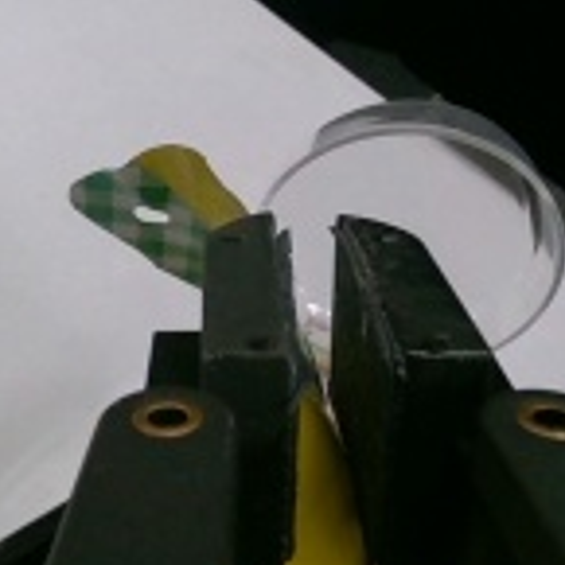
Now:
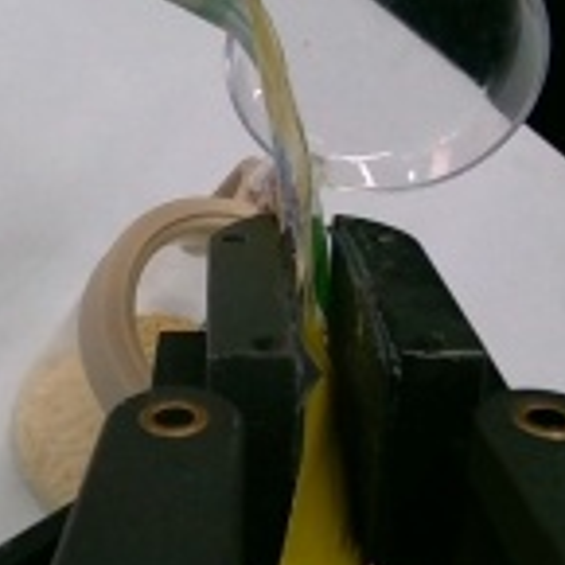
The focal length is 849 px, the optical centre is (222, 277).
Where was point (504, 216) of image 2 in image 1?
[553, 340]
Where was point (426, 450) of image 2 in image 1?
on the gripper
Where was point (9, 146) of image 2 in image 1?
[57, 296]
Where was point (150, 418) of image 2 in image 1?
on the gripper
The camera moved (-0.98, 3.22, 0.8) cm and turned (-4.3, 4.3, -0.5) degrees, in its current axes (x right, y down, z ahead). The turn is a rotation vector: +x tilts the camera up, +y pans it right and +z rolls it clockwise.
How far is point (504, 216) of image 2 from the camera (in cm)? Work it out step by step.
Same point in image 1: (553, 340)
Lens distortion: small
Corrected for the turn = (553, 340) rotated by (4.3, -4.3, 0.5) degrees = (480, 278)
Parallax in y = 278 - 216 = 62 px
Pixels from centre = 278 - 277 = 1 px
Depth = (focal length * move down - pixels from centre * move ahead) / parallax = (849 * 3.22 - 1 * 0.8) / 62 = (2733.78 - 0.8) / 62 = 2732.98 / 62 = 44.1 cm
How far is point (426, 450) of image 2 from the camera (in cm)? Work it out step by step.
Same point in image 1: it moves with the camera, so can't triangulate
Depth by eye ~ 8.2 cm
